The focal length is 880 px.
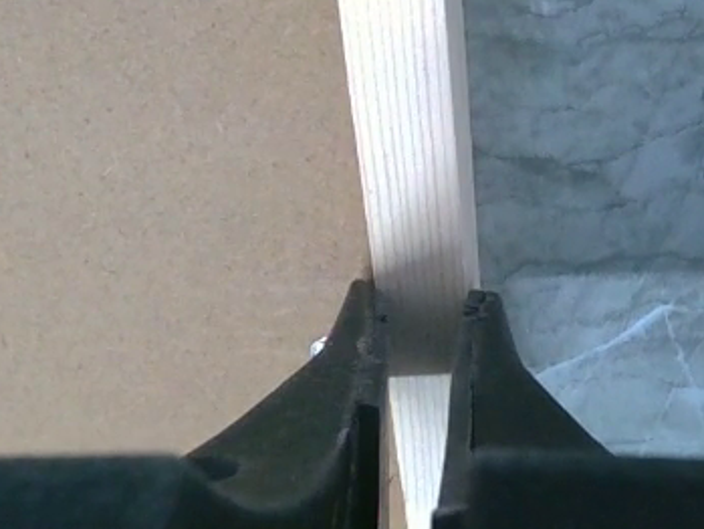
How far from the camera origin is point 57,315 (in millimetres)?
177

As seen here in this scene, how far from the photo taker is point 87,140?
0.510 ft

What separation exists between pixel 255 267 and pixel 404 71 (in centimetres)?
5.5

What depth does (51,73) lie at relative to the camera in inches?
5.89

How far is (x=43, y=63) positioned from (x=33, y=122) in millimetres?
11

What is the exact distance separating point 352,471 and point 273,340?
0.318 feet

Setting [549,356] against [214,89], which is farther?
[549,356]

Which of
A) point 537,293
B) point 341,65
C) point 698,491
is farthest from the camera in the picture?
point 537,293

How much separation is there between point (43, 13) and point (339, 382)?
0.08 meters

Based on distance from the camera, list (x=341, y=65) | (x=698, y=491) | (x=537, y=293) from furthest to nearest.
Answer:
(x=537, y=293), (x=341, y=65), (x=698, y=491)

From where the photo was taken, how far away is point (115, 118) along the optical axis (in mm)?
152

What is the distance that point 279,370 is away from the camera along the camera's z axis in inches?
6.89

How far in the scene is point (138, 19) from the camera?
142 mm

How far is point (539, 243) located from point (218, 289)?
0.06 m

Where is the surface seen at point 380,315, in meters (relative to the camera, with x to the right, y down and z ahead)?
(0.005, 0.008, 0.134)

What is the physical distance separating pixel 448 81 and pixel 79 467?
9.5cm

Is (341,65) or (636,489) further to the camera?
(341,65)

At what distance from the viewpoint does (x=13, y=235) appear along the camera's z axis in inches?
6.64

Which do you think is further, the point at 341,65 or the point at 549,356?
the point at 549,356

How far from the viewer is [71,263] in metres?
0.17

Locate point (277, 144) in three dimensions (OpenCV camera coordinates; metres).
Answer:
(-0.012, -0.020, 0.149)

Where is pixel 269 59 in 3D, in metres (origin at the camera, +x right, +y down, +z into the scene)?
(-0.013, -0.033, 0.141)

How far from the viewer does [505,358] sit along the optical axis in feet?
0.35
